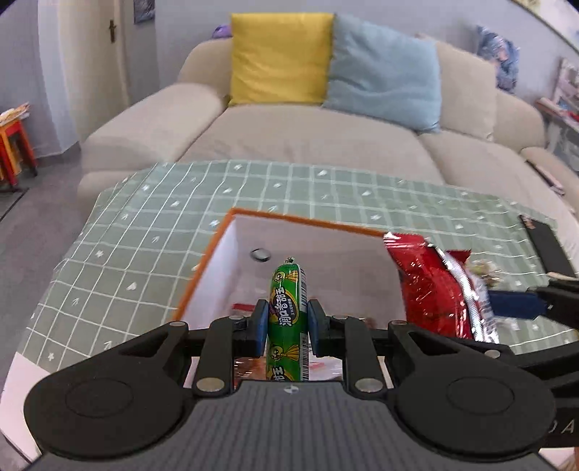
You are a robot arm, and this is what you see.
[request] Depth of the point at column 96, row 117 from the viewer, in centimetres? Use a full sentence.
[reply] Seen from the camera, the point at column 96, row 117 lies at a depth of 174.7 centimetres.
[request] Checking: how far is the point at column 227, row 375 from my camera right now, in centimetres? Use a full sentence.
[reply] The distance between the lens and the point at column 227, row 375 is 6.4 centimetres.
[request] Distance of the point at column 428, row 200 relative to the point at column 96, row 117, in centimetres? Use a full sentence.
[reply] The Euclidean distance from the point at column 96, row 117 to the point at column 428, row 200 measures 256.8 centimetres.
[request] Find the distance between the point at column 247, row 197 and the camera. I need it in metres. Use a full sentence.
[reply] The point at column 247, row 197 lies at roughly 0.504 metres from the camera.
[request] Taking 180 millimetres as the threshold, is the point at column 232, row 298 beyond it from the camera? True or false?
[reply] True
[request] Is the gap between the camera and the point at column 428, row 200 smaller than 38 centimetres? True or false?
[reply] False
